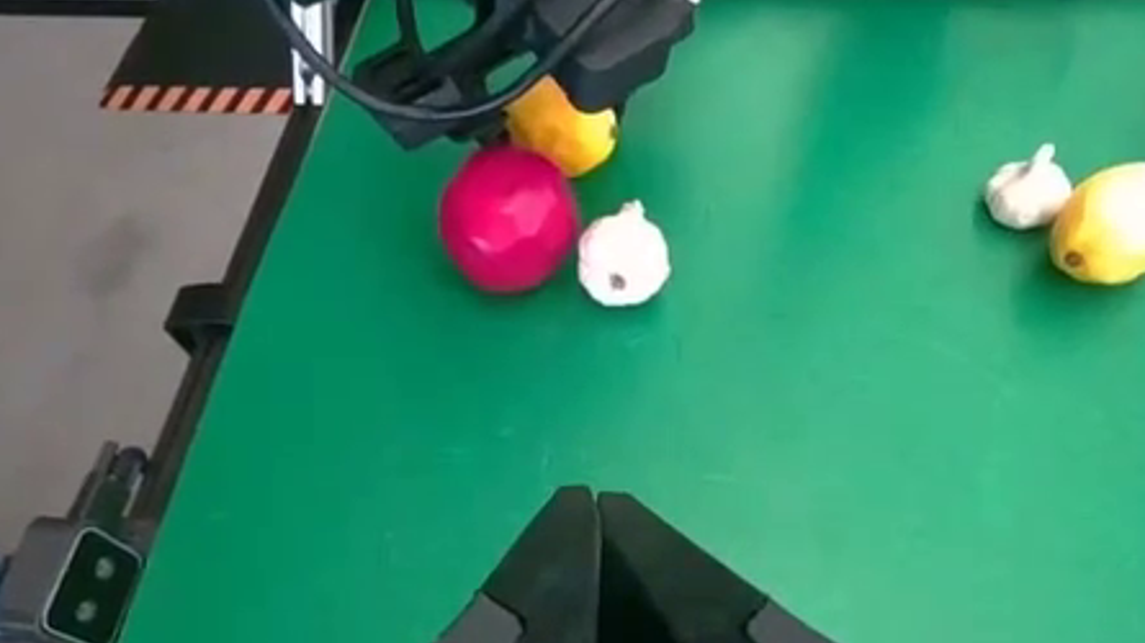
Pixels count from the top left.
object width the garlic bulb = 4.5 cm
the red fruit breadth = 6.4 cm
